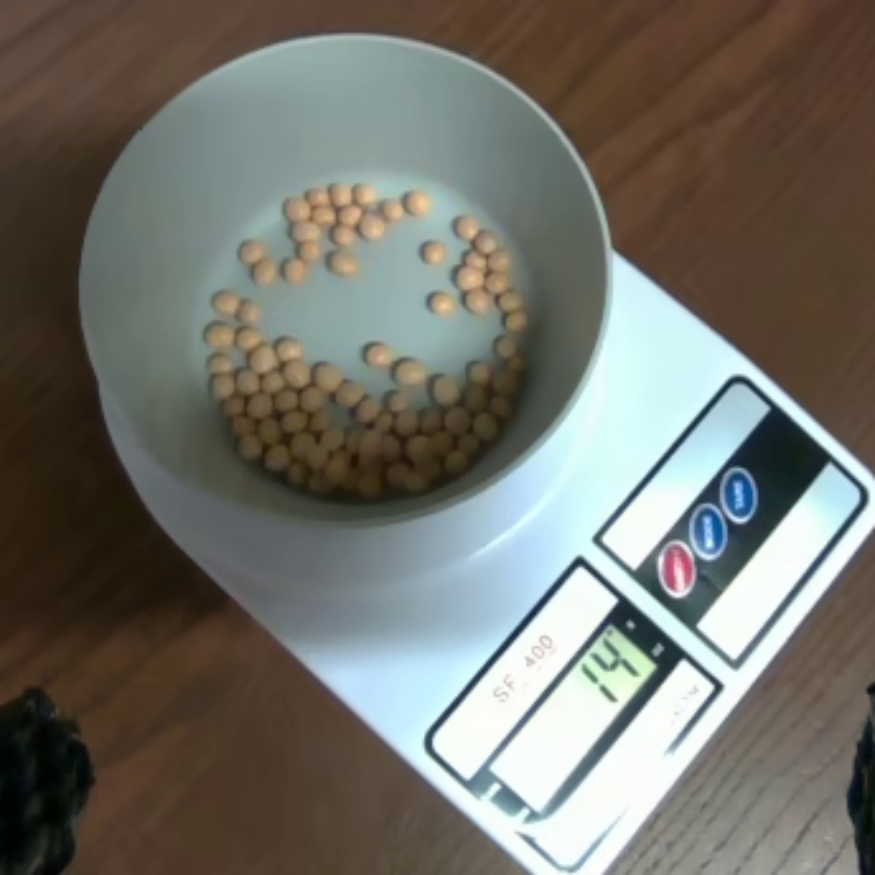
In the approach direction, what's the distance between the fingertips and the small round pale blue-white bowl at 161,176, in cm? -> I'd say 13.9 cm.
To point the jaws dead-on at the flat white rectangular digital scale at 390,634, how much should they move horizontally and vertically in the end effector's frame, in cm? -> The alignment correction needed for the flat white rectangular digital scale at 390,634 in the gripper's frame is 2.2 cm left and 7.2 cm down.
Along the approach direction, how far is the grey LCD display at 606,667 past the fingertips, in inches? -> Roughly 4.4 in.
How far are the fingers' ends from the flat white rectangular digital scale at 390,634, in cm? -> The flat white rectangular digital scale at 390,634 is 13.5 cm away.
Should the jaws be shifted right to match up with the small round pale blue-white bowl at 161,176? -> no
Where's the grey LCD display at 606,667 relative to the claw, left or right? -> Pretty sure it's right.
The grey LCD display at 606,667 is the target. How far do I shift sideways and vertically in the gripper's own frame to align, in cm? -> To line the gripper up with the grey LCD display at 606,667 in its own frame, it should move 3.9 cm right and 8.2 cm down.
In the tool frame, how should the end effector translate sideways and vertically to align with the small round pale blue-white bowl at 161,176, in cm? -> The sideways and vertical offset from the gripper's axis to the small round pale blue-white bowl at 161,176 is 7.5 cm left and 4.5 cm up.
